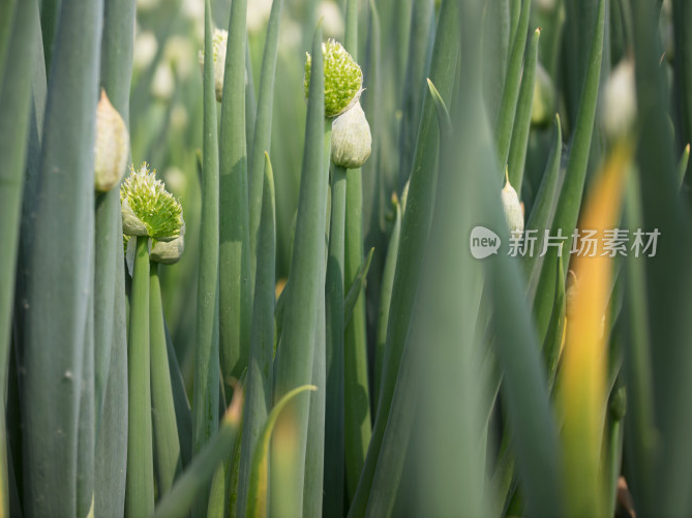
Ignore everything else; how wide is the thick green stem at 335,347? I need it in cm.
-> 0.7 centimeters.
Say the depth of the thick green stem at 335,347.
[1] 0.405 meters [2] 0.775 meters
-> 1
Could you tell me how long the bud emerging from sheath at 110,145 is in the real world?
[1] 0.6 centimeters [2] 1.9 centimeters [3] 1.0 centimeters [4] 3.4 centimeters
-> 4
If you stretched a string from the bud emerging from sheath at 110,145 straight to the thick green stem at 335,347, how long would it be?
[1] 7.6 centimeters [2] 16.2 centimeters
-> 2
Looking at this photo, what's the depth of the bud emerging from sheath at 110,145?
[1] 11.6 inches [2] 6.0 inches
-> 1
